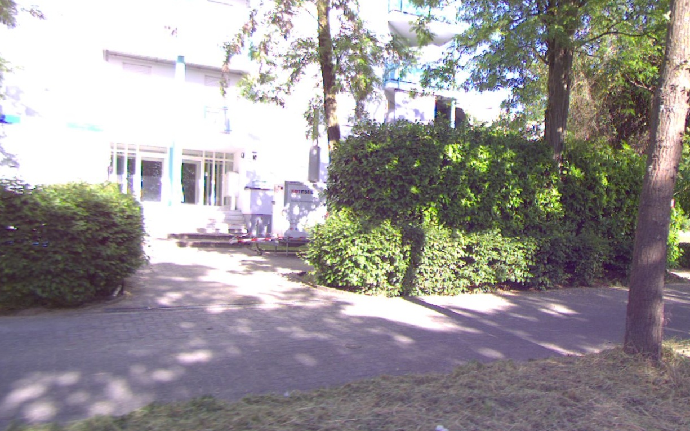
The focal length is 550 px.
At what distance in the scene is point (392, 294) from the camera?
902 cm

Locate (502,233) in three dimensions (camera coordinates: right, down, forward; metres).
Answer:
(2.94, 0.32, 10.12)

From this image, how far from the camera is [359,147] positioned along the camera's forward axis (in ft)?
34.9

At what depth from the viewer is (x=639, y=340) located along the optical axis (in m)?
4.66

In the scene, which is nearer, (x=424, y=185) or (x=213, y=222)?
(x=424, y=185)

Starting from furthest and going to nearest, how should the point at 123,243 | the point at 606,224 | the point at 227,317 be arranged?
the point at 606,224
the point at 123,243
the point at 227,317

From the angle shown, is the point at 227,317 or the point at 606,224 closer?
the point at 227,317

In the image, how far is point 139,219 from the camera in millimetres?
8785

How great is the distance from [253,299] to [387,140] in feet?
12.7

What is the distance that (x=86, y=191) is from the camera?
7.42 m

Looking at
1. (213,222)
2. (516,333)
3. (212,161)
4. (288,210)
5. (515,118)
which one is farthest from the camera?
(212,161)

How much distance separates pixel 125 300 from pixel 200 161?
1723cm

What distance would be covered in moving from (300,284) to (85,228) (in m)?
3.69

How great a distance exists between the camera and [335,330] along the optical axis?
21.1ft

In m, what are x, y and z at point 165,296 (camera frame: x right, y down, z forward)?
(-2.53, 1.12, 8.28)

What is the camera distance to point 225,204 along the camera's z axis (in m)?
22.9

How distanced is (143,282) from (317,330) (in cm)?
417

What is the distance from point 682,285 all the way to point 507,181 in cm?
485

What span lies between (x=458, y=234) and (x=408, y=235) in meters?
1.05

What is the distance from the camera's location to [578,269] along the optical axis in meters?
11.1

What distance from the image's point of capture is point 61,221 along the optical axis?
7054 millimetres

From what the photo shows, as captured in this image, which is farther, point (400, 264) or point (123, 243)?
point (400, 264)

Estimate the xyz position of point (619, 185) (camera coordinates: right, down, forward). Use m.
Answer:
(6.25, -0.68, 12.03)
